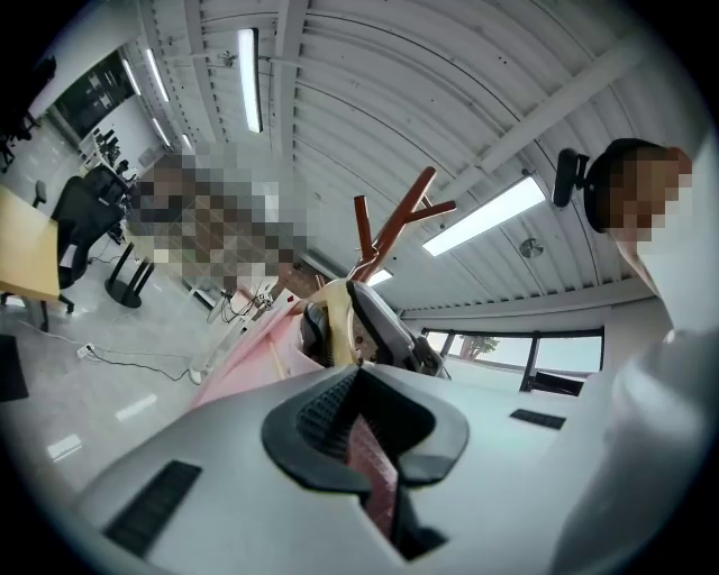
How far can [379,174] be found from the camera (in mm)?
1732

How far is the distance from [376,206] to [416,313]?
3165mm

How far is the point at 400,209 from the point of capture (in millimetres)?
312

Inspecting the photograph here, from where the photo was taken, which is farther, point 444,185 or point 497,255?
point 497,255

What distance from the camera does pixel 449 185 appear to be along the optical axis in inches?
51.56

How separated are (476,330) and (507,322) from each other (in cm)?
58.8

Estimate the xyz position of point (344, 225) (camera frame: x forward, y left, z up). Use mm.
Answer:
(2967, 263, 1102)

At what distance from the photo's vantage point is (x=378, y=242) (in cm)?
29.6

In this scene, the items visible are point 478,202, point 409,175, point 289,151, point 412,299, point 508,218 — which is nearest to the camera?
point 508,218

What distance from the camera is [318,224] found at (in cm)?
308.5

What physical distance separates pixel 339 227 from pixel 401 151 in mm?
1933

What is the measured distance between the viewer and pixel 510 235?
138.6cm

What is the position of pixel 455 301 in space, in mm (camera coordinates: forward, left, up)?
(3117, -1917, -306)

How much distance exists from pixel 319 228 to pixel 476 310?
3.351 metres

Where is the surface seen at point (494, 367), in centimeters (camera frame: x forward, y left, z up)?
(223.7, -226.2, -136.4)

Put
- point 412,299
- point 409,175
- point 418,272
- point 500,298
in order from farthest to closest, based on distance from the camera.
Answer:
1. point 412,299
2. point 418,272
3. point 500,298
4. point 409,175

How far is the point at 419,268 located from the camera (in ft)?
9.499

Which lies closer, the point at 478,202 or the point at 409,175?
the point at 478,202

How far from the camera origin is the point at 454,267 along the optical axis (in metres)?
2.350

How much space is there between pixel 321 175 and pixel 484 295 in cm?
316.5

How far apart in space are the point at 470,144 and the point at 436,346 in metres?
3.712

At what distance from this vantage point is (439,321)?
3.698 m

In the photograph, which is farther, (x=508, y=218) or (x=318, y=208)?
(x=318, y=208)
